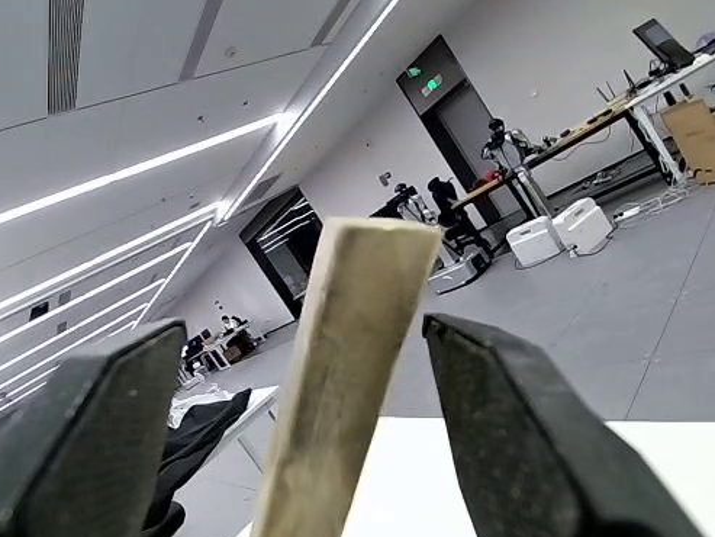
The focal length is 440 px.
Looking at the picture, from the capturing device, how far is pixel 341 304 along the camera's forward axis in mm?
92

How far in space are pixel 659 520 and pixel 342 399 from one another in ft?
0.18

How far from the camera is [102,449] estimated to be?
6.1 centimetres

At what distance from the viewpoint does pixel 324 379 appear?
9.3 cm

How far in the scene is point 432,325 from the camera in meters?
0.09

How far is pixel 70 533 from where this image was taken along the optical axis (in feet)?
0.18

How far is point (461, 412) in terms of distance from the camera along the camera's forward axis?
8.3 cm

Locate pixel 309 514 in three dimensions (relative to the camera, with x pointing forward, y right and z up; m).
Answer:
(0.099, -0.011, -0.056)

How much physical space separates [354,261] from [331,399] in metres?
0.03

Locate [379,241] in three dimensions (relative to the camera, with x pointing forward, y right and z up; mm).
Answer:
(92, 4, 6)

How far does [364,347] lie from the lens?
0.307 ft

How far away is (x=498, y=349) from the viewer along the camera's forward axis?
0.249 ft

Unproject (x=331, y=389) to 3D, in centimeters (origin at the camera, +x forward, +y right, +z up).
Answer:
(9.4, -0.6, -2.6)

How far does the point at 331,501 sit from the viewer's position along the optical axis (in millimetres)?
100

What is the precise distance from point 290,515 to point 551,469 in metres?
0.06
